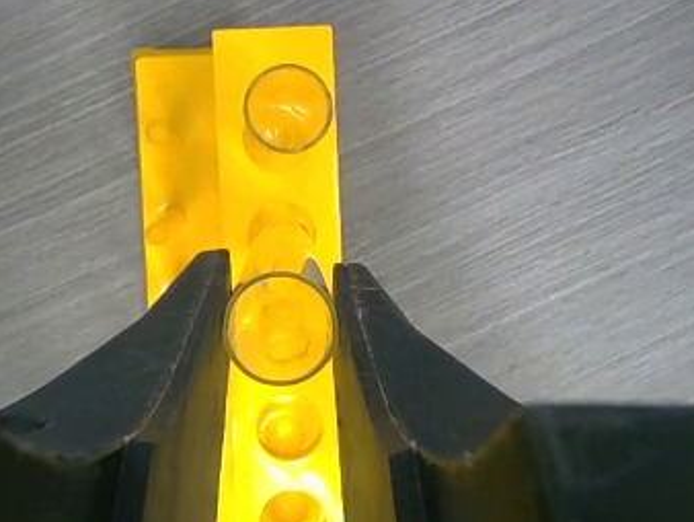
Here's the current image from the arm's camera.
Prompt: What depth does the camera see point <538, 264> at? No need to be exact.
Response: The depth is 37 cm.

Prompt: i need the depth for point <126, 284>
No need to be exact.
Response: Approximately 35 cm.

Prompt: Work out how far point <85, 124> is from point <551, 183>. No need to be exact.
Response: Best guess: 21 cm.

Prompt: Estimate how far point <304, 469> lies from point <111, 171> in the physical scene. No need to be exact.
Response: approx 15 cm

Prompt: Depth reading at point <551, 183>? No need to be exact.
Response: The depth is 36 cm.

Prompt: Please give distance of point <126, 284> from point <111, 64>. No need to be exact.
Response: Best guess: 9 cm.

